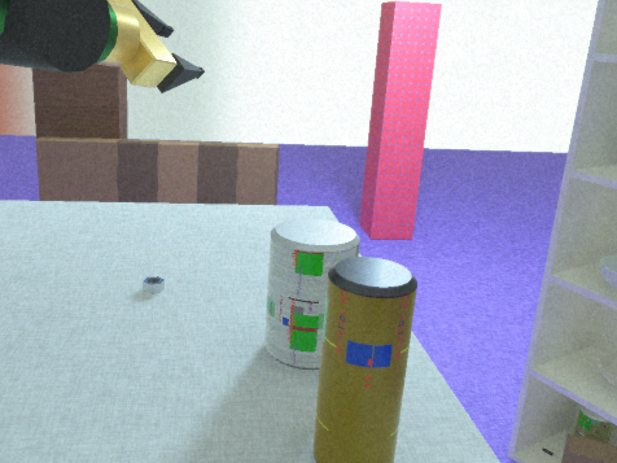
1. For this image, determine the depth of the can @ (302,287).
47.5 centimetres.
2. The spot at (362,420) or the spot at (320,249), which one's closer?
The spot at (362,420).
3. Find the distance between the spot at (241,432) and the camera.
42.1 centimetres.
4. distance camera the spot at (403,422)
44.9 centimetres.
5. Is the camera closer to the spot at (302,397) than to the spot at (117,131)? Yes or no?
Yes.
6. From this vantage point, how far off is the spot at (55,39)?
46.0 centimetres.
